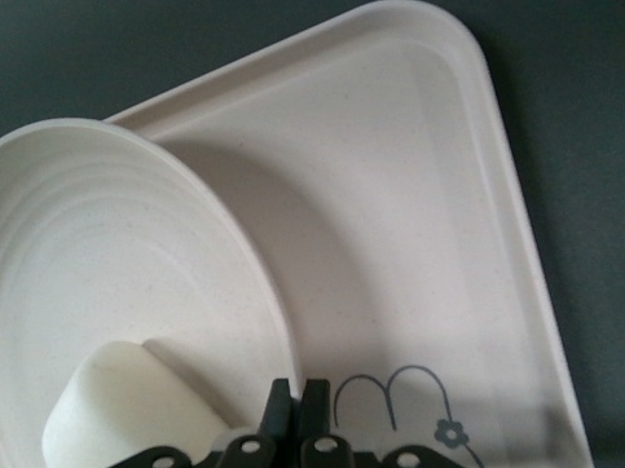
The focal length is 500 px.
> Point (155, 124) vs point (255, 385): how much deeper into the scene is the first? No need to be exact. Say it as you would aloud.
Thirty-four millimetres
> Point (287, 149) vs point (484, 432): how much deeper into the scene is the first? No need to be exact. Say it as you would aloud.
Thirty-two millimetres
> Point (171, 339) vs point (419, 54): how much deeper into the scene is the first? No need to be exact. Say it as you would aloud.
Thirty millimetres
> Please estimate how far point (419, 54) lies from point (360, 425). No need to be exact. Say it as you would aloud.
One hundred twenty-seven millimetres
> Find out if point (360, 425) is farther than 400 millimetres from the camera
Write 1 for yes and 0 for no.
0
